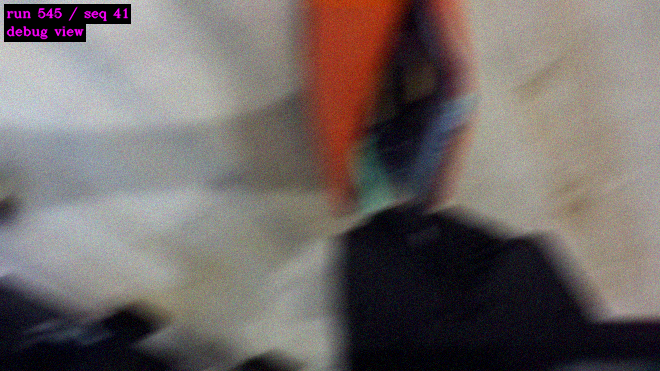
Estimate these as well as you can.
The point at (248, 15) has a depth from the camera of 258 mm.
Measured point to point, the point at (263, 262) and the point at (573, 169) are 343 mm apart.
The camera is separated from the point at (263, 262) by 380 mm.
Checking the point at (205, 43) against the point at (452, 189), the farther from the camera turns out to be the point at (452, 189).
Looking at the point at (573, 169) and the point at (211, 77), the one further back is the point at (573, 169).
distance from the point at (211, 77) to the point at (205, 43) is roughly 24 mm
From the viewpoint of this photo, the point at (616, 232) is 477 mm away.
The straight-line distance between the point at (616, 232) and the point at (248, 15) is 506 mm.
